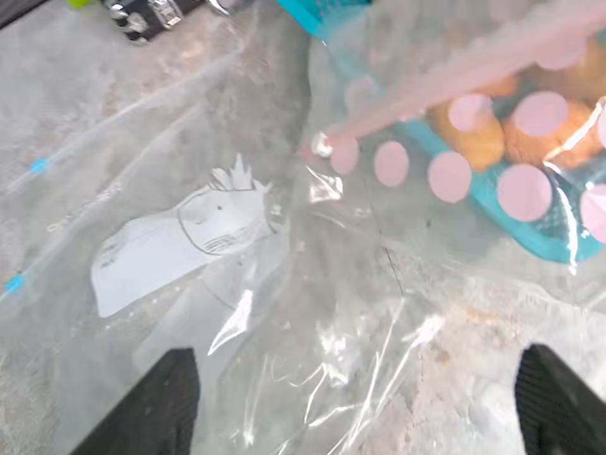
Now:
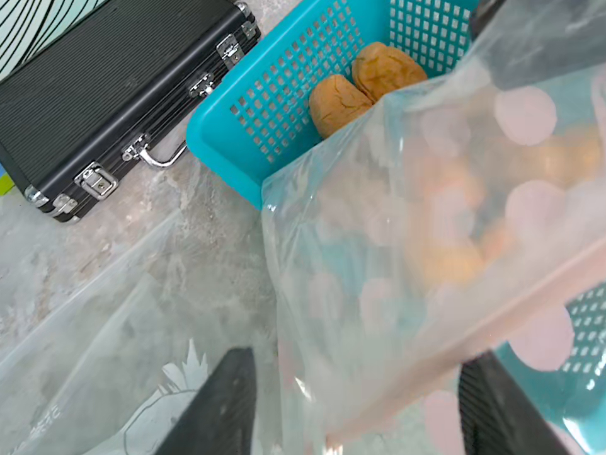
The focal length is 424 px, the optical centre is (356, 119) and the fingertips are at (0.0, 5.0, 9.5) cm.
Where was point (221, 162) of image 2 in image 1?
[291, 1]
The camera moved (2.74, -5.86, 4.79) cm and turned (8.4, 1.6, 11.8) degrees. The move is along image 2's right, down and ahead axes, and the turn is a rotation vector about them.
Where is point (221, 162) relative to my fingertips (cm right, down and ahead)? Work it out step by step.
In image 1: (291, 1)
Lens distortion: small, but non-square pixels can throw off triangulation
Depth by eye ≈ 33.8 cm
Right of the camera ≈ -10.7 cm
Down from the camera ≈ 3.2 cm
Offset = (right, down, depth) - fingertips = (-10.7, 3.2, 33.8) - (0.0, 5.0, 9.5) = (-10.7, -1.8, 24.3) cm
Between the fingers? no
